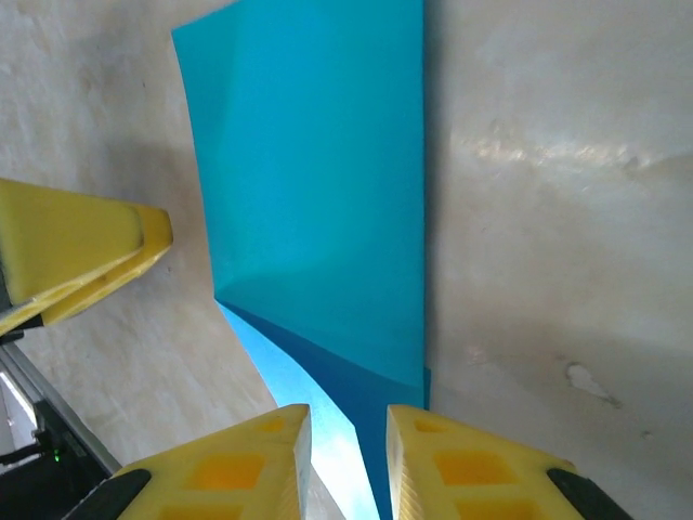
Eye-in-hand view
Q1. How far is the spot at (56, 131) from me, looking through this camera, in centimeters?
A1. 26.2 cm

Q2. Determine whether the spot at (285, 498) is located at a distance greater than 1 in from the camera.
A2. yes

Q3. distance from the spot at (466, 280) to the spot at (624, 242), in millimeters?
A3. 35 mm

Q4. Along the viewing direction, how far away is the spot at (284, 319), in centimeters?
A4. 14.9 cm

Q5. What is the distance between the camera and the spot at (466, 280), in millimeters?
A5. 105 mm

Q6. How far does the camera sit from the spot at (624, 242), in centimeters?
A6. 8.2 cm

